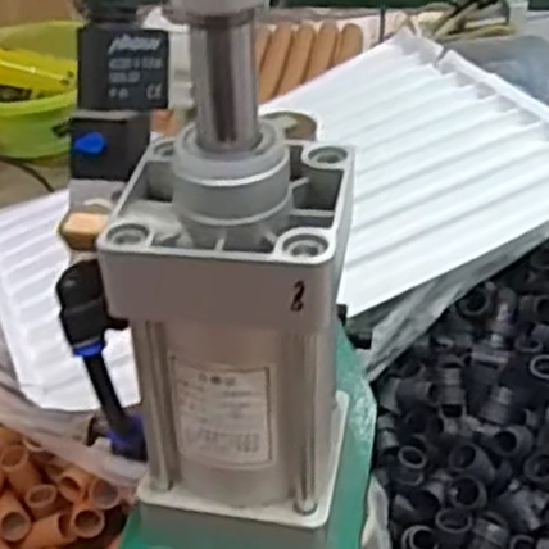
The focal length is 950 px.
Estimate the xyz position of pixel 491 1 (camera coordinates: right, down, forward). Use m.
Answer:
(0.238, -0.303, 1.093)

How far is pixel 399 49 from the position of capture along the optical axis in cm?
90.7

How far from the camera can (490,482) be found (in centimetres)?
60.1

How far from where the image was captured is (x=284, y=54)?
1.246 meters

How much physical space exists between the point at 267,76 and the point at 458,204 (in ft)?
1.857

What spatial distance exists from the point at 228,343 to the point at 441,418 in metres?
0.332

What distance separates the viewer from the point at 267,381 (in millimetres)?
319

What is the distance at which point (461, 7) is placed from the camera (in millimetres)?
1085

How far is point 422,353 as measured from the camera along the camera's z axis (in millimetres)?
672

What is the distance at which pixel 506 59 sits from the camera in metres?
0.886

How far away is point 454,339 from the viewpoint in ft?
2.241

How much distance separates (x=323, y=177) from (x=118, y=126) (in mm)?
75

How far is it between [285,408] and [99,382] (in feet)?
0.222

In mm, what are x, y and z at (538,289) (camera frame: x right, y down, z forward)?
(185, 11, 699)

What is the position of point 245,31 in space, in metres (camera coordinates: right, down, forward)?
(-0.009, -0.071, 0.278)

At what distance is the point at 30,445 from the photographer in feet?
1.983
